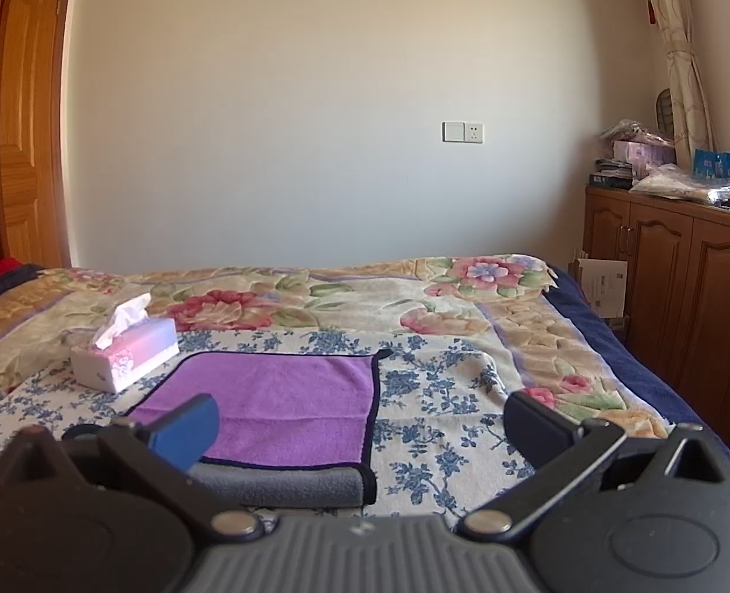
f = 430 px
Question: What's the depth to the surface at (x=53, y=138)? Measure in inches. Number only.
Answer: 62

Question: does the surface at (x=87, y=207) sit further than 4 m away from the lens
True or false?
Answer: false

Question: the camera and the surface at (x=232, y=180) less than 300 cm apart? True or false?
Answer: true

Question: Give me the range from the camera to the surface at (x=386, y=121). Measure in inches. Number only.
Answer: 65

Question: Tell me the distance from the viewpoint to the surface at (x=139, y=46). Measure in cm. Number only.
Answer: 154

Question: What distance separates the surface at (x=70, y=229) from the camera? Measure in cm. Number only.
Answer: 179

